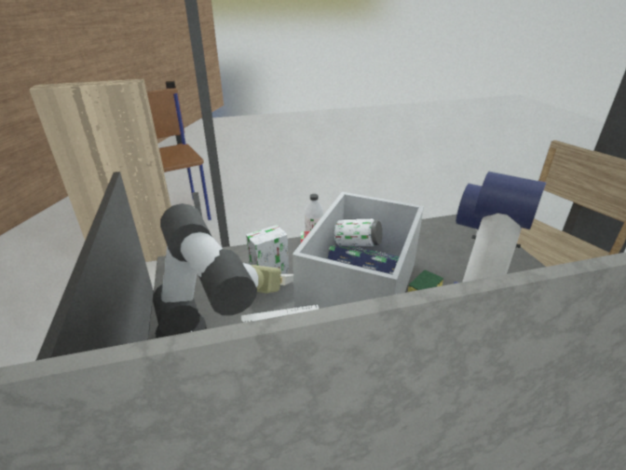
From where this photo was taken, how far away is the spot at pixel column 371, row 199 in inches? Tell me briefly. Estimated at 48.6 in.
Camera-to-jar located at column 358, row 232 range in inches? Tell me briefly. It's about 45.3 in away.
distance camera the box located at column 363, row 258
I need it in inches. Tell me briefly. Around 45.0 in.
For the spot at pixel column 292, row 232 and the spot at pixel column 329, row 276, whose distance to the camera is larger? Tell me briefly. The spot at pixel column 292, row 232, I'd say.
Is it more than 20 in from the camera to the spot at pixel column 257, row 263? Return a boolean. true
Estimate how far the jar located at column 358, row 232 lies from the spot at pixel column 346, row 238 in the physical scene. I need it in inches. Tell me briefly. Roughly 1.7 in.
What distance separates the box located at column 363, row 258 from the spot at pixel column 455, row 234 in inches? Tell me briefly. Around 20.0 in.
